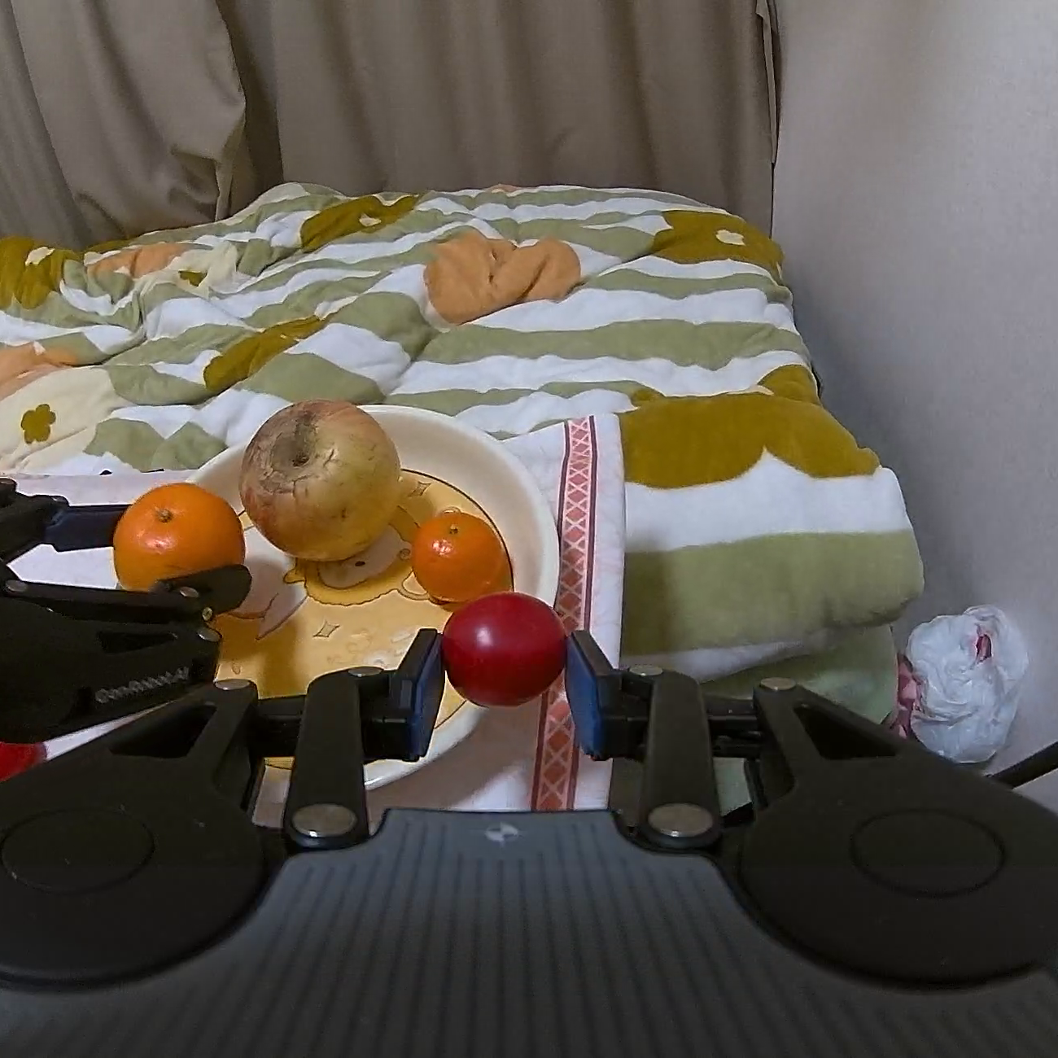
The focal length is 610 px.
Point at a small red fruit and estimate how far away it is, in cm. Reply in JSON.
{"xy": [502, 648], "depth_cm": 13.5}
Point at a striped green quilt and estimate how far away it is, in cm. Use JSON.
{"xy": [512, 310], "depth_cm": 78.4}
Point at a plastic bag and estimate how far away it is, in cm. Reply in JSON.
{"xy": [968, 659], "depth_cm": 45.1}
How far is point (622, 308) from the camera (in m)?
0.74
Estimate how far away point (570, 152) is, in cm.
118.0
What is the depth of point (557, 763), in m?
0.20
